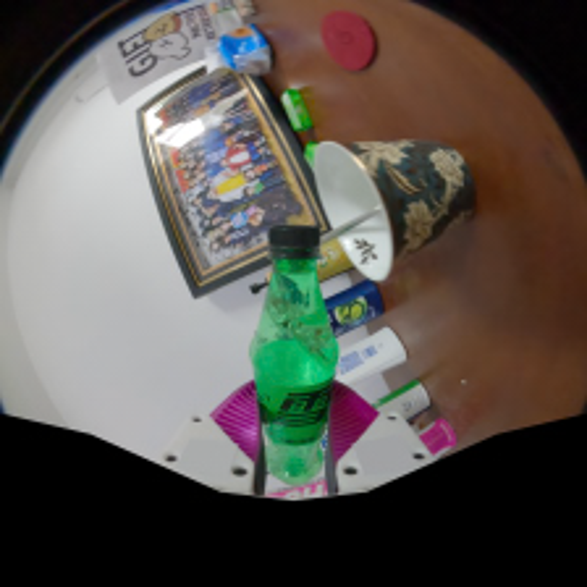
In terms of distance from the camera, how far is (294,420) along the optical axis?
0.110 meters

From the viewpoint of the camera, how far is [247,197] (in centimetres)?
44.3

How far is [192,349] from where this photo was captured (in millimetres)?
569

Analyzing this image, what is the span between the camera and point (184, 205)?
46.0 cm

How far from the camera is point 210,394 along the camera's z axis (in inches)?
23.54

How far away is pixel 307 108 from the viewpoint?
0.932 ft

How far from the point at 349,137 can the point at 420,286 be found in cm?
20.7

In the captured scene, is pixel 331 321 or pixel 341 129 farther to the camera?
pixel 331 321

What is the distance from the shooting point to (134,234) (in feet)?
1.639

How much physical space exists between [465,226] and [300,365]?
0.162m

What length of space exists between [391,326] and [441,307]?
193mm

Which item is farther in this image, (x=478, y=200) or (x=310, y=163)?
(x=310, y=163)

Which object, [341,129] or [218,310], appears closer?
[341,129]

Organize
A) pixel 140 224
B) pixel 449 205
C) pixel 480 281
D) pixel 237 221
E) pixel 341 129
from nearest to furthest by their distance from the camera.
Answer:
pixel 449 205, pixel 480 281, pixel 341 129, pixel 237 221, pixel 140 224

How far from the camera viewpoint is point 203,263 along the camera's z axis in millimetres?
485

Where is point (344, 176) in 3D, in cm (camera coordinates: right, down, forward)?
(3.7, -8.5, 15.0)

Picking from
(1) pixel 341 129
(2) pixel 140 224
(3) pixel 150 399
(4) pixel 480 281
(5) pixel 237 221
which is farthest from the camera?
(3) pixel 150 399

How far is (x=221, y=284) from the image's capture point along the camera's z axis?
1.565ft

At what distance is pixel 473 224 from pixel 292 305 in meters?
0.150

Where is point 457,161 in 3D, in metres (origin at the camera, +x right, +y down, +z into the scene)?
(0.108, -0.087, 0.101)

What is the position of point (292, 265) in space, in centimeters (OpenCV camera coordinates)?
(-0.1, -1.1, 9.7)

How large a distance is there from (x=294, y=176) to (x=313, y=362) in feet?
1.384

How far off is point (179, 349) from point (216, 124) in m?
0.589
